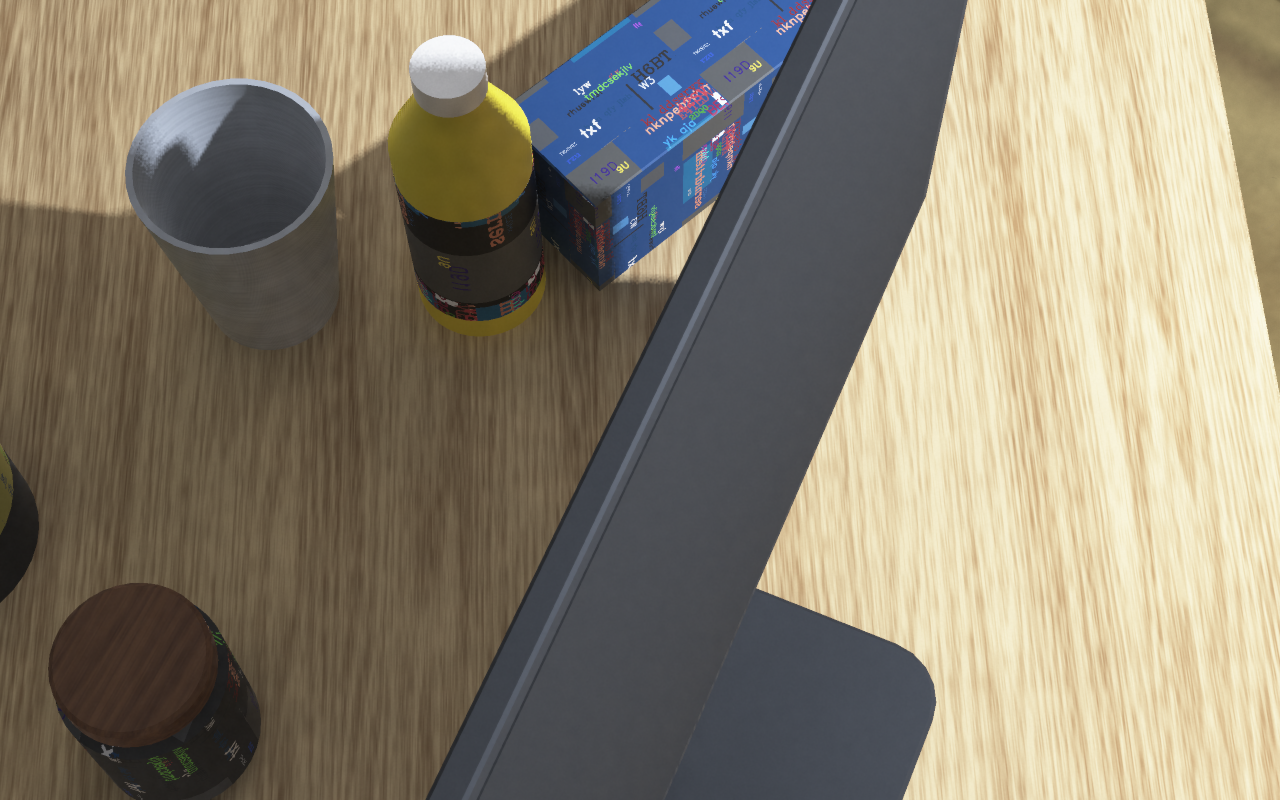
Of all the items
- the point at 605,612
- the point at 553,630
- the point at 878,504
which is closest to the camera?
the point at 553,630

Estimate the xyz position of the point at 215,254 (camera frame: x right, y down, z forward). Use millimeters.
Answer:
(-173, -59, 839)

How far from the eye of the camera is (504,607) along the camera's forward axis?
0.885 m

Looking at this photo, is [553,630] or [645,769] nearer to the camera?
[553,630]

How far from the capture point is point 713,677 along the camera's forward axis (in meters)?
0.766

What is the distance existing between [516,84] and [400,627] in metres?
0.283

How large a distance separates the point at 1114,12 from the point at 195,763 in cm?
56.9

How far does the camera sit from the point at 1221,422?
3.018ft

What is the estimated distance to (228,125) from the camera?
0.896m

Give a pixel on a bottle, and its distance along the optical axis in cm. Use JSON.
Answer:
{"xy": [467, 192], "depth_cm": 83.6}

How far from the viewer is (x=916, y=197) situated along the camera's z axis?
0.836m

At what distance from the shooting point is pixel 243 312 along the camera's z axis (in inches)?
35.37

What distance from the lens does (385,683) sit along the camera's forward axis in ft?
2.858

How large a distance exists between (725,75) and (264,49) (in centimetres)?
24.6

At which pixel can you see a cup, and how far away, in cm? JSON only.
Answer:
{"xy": [243, 194], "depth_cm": 93.5}

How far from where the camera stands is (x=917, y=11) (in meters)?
0.631

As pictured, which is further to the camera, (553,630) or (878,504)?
(878,504)

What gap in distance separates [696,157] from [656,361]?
0.475 metres

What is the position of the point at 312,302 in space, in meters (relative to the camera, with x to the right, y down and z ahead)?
(-0.145, -0.043, 0.915)
